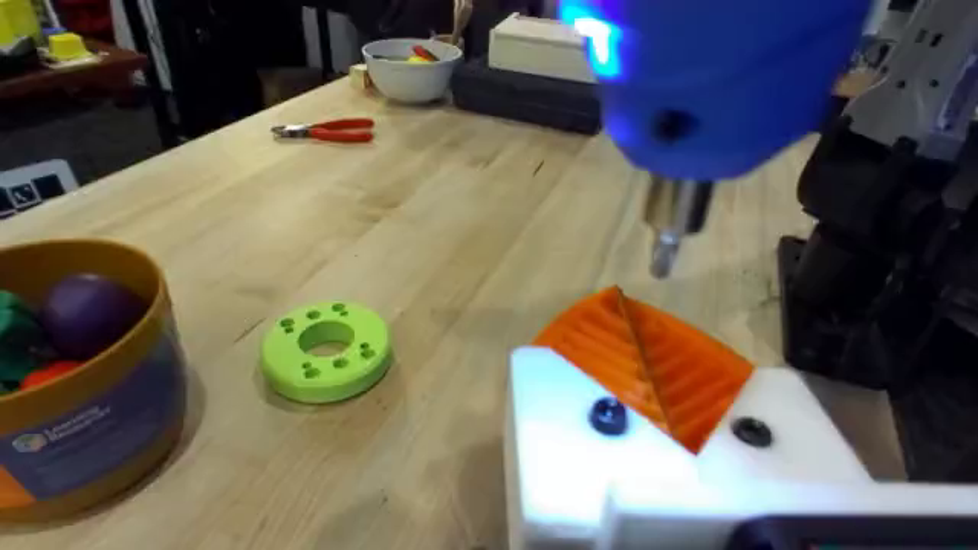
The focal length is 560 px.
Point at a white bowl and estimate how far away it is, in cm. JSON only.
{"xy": [410, 69], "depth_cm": 80.7}
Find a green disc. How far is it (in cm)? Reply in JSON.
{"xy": [326, 349], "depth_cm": 40.3}
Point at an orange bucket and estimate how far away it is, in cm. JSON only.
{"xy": [92, 397], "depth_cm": 25.9}
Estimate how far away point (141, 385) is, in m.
0.282
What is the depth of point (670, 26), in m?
0.070
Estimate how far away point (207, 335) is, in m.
0.415
